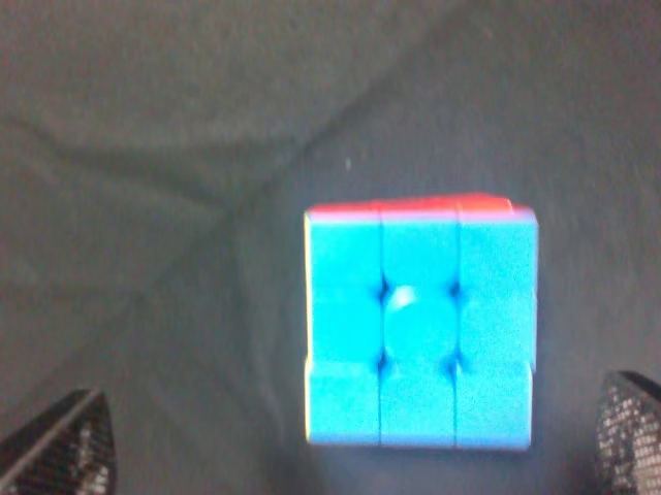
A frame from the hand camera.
Is pixel (37,149) more than 400 millimeters from where the picture was taken?
Answer: no
How much distance lies between pixel (431,397) and pixel (185,244), point to point? Roughly is fine. Answer in a sentence.
Answer: The segment joining pixel (431,397) and pixel (185,244) has a length of 100 millimeters.
What is the depth value of pixel (18,241)? Roughly is fine. Answer in a sentence.
Answer: Measured from the camera, pixel (18,241) is 214 millimeters away.
How far is pixel (58,81) located from pixel (18,241)? Roughly is fine. Answer in a sentence.
Answer: Pixel (58,81) and pixel (18,241) sit about 55 millimeters from each other.
Of pixel (153,15) and pixel (99,428), which lies nearer to the camera? Answer in a sentence.
Answer: Between pixel (99,428) and pixel (153,15), the nearer to the camera turns out to be pixel (99,428).
Depth of pixel (185,244) from the viewer? Roughly is fine. Answer in a sentence.
Answer: Looking through the camera, pixel (185,244) is about 214 millimeters away.
depth from camera for pixel (431,397)
Roughly is fine. Answer in a sentence.
Answer: Relative to the camera, pixel (431,397) sits at a depth of 160 millimeters.
